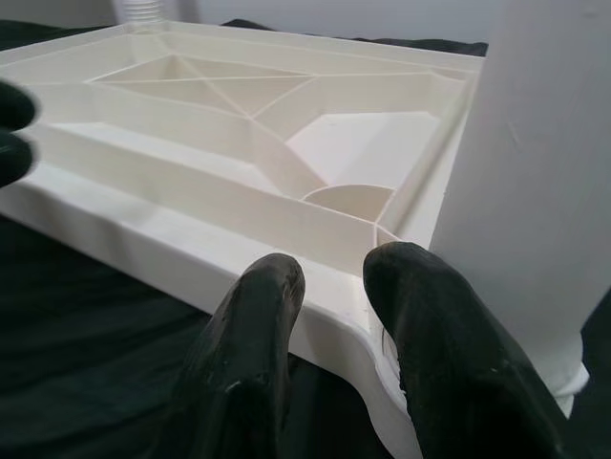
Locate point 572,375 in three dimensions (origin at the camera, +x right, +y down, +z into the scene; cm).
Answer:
(6.3, 3.5, 9.0)

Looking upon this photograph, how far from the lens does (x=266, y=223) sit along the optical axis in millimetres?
160

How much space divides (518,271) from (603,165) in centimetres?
2.2

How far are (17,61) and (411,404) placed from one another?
0.363m

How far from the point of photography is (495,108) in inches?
2.68

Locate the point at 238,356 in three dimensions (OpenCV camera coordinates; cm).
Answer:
(-1.1, 2.1, 6.1)

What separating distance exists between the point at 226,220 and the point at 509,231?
122 millimetres

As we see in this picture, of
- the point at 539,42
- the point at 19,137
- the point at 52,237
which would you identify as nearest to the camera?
the point at 539,42

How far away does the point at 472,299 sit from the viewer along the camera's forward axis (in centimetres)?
7.3

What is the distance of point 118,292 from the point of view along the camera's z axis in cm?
17.5

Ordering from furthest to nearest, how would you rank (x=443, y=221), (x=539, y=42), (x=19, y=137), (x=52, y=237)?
1. (x=52, y=237)
2. (x=19, y=137)
3. (x=443, y=221)
4. (x=539, y=42)

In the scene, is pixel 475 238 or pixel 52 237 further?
pixel 52 237

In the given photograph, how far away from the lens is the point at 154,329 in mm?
160

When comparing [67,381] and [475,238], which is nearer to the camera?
[475,238]

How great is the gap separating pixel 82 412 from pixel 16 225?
130 millimetres

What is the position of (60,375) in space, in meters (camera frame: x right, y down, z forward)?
(-0.095, 0.059, 0.150)

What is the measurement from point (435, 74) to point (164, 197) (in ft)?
0.714

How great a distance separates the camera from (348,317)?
0.401ft

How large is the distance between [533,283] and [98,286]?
176 millimetres

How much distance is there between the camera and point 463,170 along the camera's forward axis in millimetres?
75

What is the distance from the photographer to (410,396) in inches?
2.92

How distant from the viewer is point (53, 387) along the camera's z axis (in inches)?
5.73

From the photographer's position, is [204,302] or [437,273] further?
[204,302]
